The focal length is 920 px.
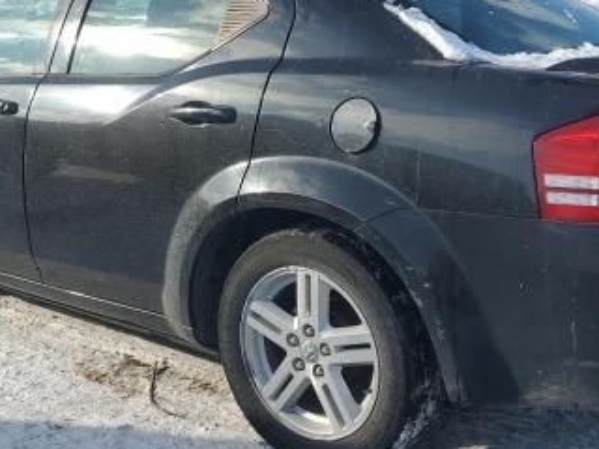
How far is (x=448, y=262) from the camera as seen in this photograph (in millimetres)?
2464

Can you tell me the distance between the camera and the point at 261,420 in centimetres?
293

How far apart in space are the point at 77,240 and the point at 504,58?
1.64 m

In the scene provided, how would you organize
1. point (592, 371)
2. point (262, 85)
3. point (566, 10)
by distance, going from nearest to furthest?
point (592, 371) < point (262, 85) < point (566, 10)

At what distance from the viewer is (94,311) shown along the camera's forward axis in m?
3.42

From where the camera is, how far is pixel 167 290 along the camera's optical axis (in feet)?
10.1

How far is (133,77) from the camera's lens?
3.15 m

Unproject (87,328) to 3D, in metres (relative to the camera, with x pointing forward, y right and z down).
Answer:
(4.00, -0.92, 0.45)

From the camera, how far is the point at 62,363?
3616 mm

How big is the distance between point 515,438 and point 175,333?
119 cm

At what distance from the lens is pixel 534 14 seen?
320 centimetres

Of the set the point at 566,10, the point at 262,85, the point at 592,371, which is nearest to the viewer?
the point at 592,371

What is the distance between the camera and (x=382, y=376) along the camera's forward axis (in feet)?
8.61

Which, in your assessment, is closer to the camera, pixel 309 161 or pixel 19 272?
pixel 309 161

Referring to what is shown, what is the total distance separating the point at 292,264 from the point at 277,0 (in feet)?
2.76

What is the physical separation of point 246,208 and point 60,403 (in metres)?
1.07

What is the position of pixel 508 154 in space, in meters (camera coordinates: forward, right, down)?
(2.37, 0.53, -0.18)

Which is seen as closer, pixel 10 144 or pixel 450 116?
pixel 450 116

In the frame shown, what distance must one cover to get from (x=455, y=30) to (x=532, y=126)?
1.77 feet

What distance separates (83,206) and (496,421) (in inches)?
63.8

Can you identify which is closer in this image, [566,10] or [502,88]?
[502,88]

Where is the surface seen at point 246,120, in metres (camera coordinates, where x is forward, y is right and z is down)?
(2.82, -0.16, -0.32)

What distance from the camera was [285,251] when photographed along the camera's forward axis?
9.05 ft
